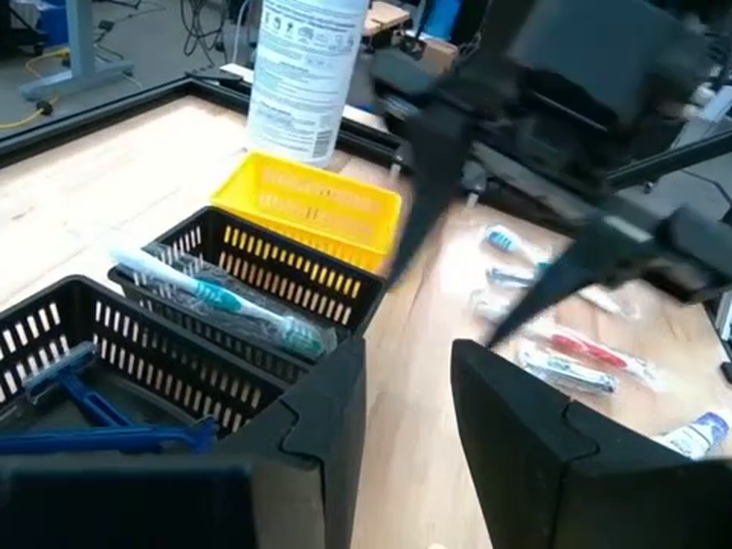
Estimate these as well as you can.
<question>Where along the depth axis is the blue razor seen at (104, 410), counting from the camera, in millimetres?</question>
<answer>It's 278 millimetres away.</answer>
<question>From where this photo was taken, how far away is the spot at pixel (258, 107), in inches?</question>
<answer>21.9 inches.</answer>
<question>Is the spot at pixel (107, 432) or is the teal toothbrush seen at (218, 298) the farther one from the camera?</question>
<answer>The teal toothbrush seen at (218, 298) is further away.</answer>
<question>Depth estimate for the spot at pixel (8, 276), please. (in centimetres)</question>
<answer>Approximately 34.5 centimetres.</answer>
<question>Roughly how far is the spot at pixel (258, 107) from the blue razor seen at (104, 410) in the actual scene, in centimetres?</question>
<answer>The distance is about 38.5 centimetres.</answer>
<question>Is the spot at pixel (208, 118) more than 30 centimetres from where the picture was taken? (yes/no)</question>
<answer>yes</answer>
